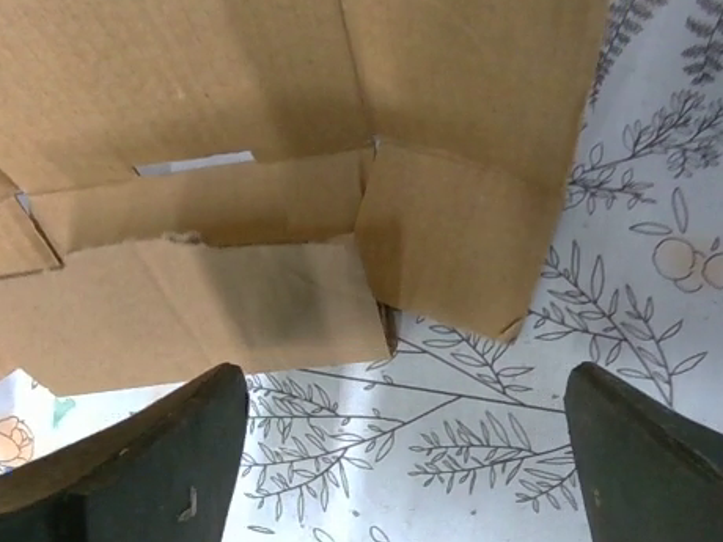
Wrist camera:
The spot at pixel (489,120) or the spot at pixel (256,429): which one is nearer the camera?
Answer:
the spot at pixel (489,120)
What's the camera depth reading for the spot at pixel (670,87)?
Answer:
about 14.6 cm
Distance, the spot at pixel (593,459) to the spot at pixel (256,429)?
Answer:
about 9.3 cm
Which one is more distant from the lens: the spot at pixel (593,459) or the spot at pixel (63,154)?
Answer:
the spot at pixel (63,154)
